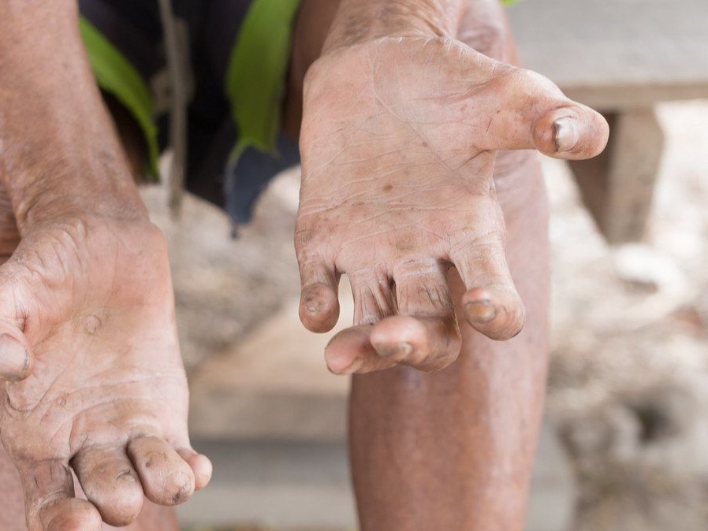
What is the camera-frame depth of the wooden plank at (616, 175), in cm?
130.0
